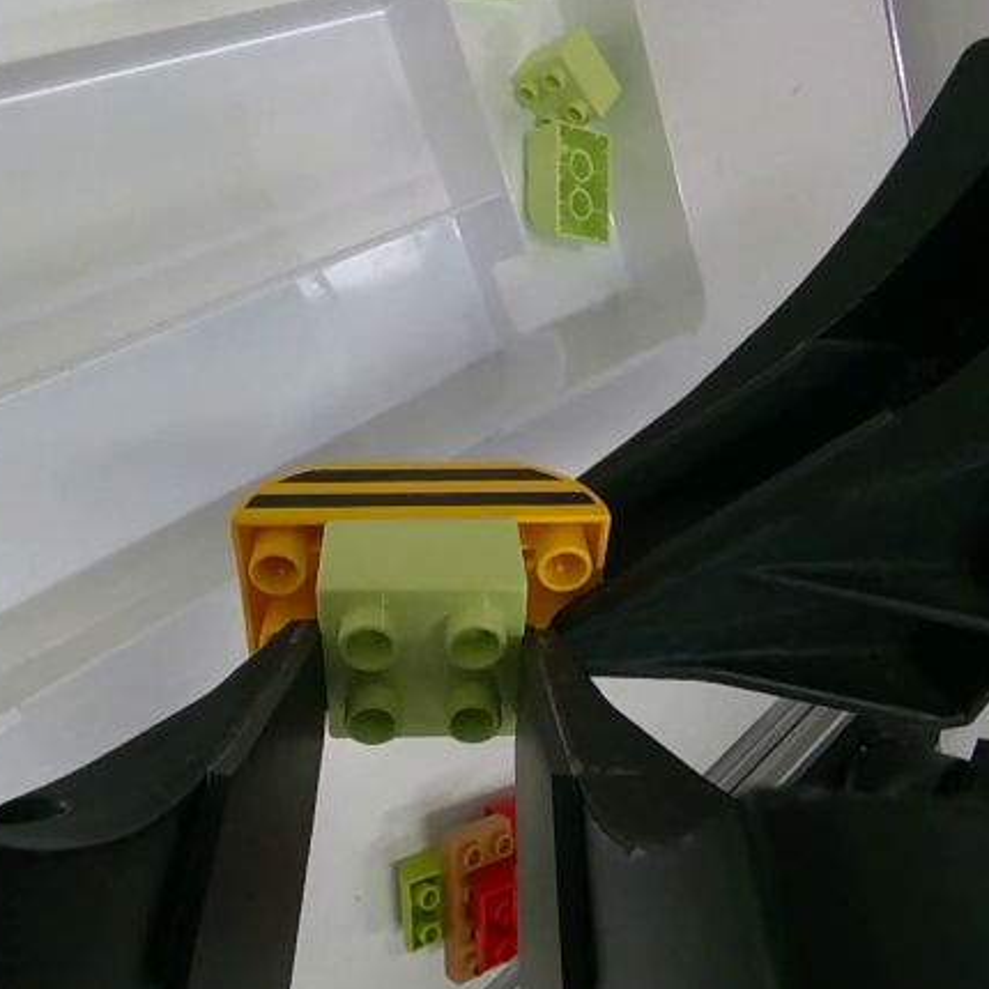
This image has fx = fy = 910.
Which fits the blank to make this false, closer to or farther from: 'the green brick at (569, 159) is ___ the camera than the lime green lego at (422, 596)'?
closer to
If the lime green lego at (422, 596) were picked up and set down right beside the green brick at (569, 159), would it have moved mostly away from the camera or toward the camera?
away from the camera
